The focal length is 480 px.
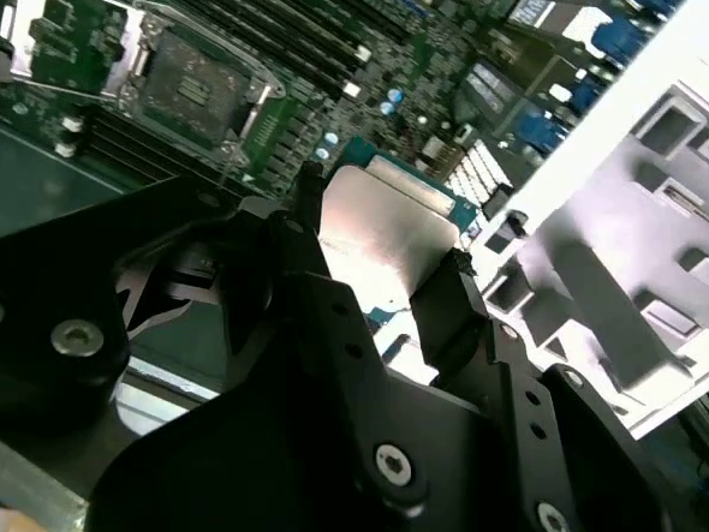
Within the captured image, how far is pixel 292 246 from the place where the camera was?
101mm

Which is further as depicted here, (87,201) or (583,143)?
(87,201)

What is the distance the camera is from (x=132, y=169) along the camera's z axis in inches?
13.19

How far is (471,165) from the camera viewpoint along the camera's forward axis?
0.898ft

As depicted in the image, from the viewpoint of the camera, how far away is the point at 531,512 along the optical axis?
0.216ft

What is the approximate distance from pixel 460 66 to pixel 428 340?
8.54 inches

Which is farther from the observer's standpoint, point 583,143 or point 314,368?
point 583,143

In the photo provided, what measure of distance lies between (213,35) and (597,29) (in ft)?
0.703

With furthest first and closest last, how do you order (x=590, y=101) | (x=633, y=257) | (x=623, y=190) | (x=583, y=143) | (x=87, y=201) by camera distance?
(x=633, y=257) > (x=623, y=190) > (x=87, y=201) > (x=590, y=101) > (x=583, y=143)

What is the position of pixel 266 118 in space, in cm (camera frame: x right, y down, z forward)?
(-5.9, -9.9, 31.6)

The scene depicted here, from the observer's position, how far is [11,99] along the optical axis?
0.312 meters

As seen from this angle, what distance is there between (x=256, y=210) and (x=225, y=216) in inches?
0.67

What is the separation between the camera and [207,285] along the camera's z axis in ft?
0.338

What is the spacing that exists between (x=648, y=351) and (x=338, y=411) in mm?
267

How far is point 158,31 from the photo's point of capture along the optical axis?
285 millimetres

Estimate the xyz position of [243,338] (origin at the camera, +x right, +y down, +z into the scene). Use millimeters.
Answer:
(-24, 15, 102)

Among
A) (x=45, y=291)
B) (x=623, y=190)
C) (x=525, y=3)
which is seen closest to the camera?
(x=45, y=291)

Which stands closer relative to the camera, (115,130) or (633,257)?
(115,130)

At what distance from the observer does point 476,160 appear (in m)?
0.271

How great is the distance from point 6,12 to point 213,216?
9.06 inches

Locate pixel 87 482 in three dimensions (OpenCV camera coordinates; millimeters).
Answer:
(-32, 26, 56)

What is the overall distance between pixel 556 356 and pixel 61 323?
0.392 m

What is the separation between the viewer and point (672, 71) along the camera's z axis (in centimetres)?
15.7
